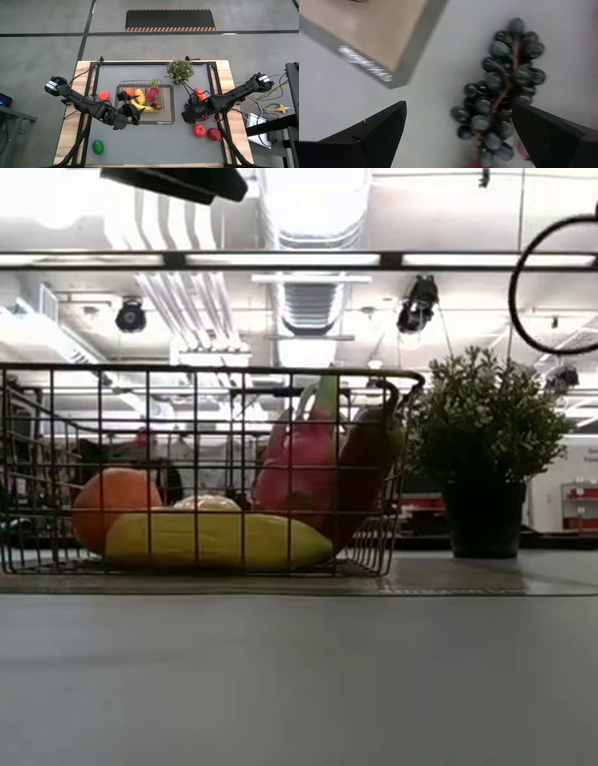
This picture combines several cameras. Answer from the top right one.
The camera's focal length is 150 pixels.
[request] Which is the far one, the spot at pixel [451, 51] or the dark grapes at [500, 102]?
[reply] The spot at pixel [451, 51]
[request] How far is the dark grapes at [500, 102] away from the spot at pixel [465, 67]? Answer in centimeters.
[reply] 5.9 cm
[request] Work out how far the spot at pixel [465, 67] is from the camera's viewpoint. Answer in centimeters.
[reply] 18.2 cm
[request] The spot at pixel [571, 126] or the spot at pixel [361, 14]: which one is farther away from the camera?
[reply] The spot at pixel [361, 14]
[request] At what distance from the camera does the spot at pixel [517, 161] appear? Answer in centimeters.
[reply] 17.9 cm
